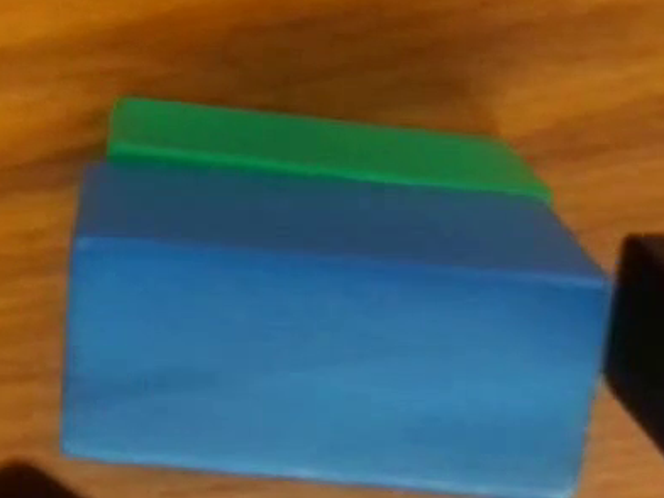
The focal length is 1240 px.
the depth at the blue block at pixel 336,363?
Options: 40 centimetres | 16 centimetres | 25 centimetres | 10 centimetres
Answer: 16 centimetres
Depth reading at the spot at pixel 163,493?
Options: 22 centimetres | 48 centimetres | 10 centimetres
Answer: 22 centimetres
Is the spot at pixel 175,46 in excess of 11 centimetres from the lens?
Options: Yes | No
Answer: Yes
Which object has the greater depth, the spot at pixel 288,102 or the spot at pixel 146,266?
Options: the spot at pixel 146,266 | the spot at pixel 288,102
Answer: the spot at pixel 288,102
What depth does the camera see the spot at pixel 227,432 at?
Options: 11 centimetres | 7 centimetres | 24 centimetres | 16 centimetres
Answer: 16 centimetres
